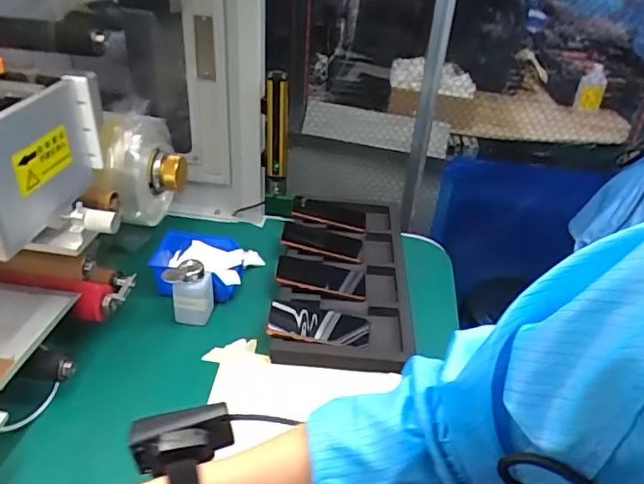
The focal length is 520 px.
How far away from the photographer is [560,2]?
1.531 metres

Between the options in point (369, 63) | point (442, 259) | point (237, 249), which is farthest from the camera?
point (369, 63)

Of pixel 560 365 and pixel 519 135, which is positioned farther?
pixel 519 135

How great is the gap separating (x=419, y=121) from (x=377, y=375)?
65.1cm

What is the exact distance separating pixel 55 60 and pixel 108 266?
0.305 meters

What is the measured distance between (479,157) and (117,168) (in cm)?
82.7

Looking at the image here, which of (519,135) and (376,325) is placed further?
(519,135)

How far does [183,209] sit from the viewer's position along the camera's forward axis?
1.087 metres

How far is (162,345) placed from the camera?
758 mm

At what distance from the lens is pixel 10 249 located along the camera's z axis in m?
0.531

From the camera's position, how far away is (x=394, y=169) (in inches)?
49.85

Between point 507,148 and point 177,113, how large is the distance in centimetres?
83.4

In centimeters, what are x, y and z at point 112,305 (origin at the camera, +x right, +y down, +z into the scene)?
(-30.1, 9.0, 74.6)

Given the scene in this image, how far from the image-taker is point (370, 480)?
0.316 m

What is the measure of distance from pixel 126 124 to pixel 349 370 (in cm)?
50.2

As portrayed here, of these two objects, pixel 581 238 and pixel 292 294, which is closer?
pixel 292 294

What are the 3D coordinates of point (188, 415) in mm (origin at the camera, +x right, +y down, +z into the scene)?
(-92, 120, 359)

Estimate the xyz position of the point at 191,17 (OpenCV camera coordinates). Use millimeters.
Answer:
(-208, -357, 828)

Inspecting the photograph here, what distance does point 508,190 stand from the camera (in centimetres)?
139.9

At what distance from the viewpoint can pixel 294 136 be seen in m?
1.275

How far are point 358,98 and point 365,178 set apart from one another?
40.9 centimetres

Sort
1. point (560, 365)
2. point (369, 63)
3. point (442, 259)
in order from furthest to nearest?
point (369, 63)
point (442, 259)
point (560, 365)

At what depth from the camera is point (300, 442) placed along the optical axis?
34.1cm
